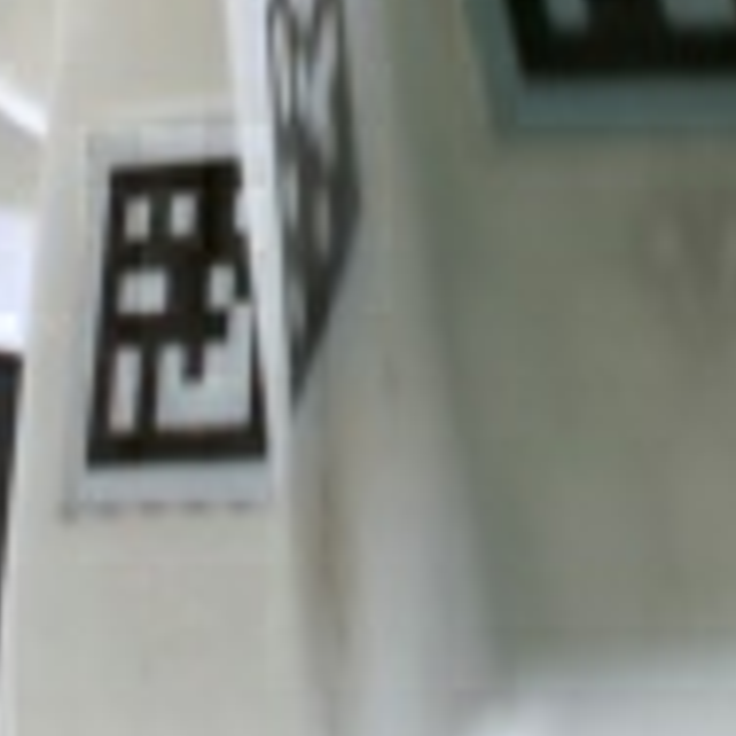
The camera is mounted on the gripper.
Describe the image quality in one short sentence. The image is very blurry and low in resolution.
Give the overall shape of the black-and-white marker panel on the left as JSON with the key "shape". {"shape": "four-sided, roughly rectangular"}
How far do you reckon pixel [301, 512] is from the spot @ [575, 176]? Measure in centimetres. Format: JSON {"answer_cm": 3.1}
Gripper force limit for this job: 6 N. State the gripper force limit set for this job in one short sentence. The gripper force limit is 6 N.
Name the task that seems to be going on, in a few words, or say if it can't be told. Unclear, perhaps handling tagged parts
